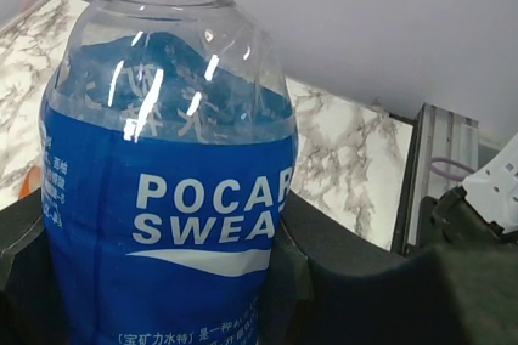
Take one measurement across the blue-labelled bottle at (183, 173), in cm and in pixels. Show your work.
Actual size ≈ 4.8 cm
Edges: (43, 179), (294, 170)
Apparent size = √((294 - 43)² + (179 - 170)²) = 251 px
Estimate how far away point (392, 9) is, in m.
0.746
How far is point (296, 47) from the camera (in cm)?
86.4
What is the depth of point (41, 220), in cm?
9.2
